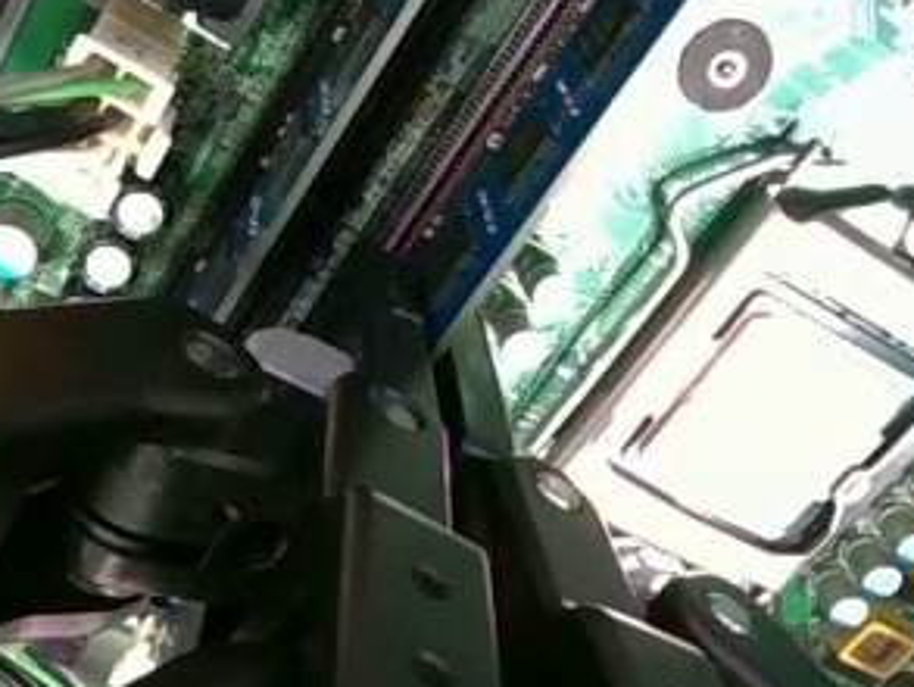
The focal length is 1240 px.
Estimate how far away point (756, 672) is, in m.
0.115
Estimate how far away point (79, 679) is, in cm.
20.3
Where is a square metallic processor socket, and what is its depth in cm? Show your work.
Position in the image: (806, 360)
Edges: (652, 544), (897, 256)
Size in pixels = √((897 - 652)² + (544 - 256)²) = 378 px
Actual size ≈ 5.4 cm
Distance from the camera = focal length × actual size / size in pixels = 1240 × 5.4 / 378 = 17.7 cm
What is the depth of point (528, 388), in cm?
18.0
